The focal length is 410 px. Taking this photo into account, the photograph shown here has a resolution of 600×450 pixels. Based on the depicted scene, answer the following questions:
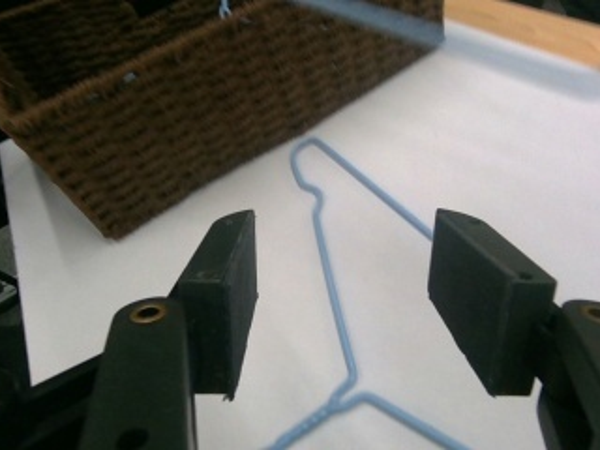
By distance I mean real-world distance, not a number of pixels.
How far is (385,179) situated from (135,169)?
193 millimetres

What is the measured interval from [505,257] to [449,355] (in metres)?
0.165

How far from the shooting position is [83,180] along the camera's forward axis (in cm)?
29.8

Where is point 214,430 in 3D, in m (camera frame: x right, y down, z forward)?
(-0.048, 0.115, 0.227)

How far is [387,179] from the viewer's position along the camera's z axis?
0.317 m

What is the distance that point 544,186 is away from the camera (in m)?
0.279

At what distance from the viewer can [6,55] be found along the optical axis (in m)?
0.427

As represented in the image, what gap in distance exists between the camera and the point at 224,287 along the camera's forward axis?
73 mm

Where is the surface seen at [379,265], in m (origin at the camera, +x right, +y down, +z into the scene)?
(0.053, 0.027, 0.270)

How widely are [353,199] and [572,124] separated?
0.588 feet

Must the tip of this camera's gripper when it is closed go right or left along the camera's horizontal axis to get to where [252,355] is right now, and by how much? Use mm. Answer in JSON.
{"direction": "left", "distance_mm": 40}

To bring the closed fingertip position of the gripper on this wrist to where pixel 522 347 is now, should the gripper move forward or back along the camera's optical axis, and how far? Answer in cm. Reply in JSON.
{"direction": "back", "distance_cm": 3.8}

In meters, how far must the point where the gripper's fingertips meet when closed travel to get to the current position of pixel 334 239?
0.181

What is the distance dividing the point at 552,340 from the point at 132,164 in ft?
0.991

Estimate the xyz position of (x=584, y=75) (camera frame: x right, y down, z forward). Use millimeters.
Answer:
(242, -127, 341)

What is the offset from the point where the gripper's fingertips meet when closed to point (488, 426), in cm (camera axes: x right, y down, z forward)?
(8.2, 9.3, 8.6)

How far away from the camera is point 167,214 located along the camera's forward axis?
348 mm

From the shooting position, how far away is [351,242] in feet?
0.942

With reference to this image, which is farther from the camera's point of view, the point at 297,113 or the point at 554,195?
the point at 297,113

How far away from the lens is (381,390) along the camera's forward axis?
0.220m

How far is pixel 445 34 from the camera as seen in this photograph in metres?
0.425

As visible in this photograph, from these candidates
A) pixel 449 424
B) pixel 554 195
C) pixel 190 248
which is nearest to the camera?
pixel 449 424

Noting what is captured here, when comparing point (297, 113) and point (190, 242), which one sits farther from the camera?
point (297, 113)

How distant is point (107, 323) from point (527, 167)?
322 millimetres

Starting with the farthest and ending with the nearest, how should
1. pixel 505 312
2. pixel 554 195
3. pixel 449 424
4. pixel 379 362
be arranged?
pixel 554 195 → pixel 379 362 → pixel 449 424 → pixel 505 312

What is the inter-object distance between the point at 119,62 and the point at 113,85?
0.261 meters

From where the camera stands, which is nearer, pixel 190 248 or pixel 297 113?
pixel 190 248
